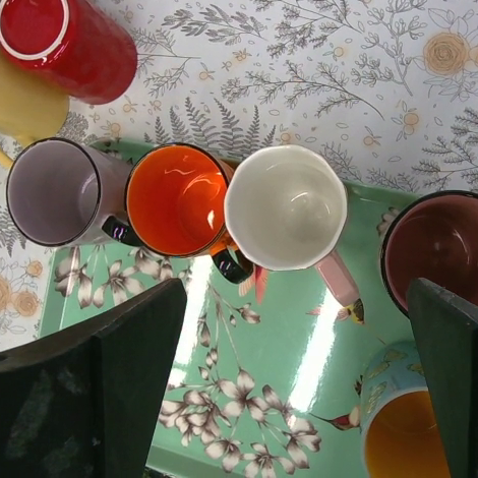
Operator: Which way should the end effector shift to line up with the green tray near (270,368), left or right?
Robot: left
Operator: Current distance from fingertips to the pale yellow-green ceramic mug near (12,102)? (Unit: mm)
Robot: around 368 millimetres
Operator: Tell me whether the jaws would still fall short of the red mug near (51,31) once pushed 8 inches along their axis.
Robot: yes
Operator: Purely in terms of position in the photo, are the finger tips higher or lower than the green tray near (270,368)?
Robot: higher
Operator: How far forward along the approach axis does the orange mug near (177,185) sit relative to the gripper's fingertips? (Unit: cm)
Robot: around 19.3 centimetres
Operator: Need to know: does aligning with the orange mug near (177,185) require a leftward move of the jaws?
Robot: yes
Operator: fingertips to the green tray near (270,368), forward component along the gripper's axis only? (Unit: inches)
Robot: around 2.7 inches
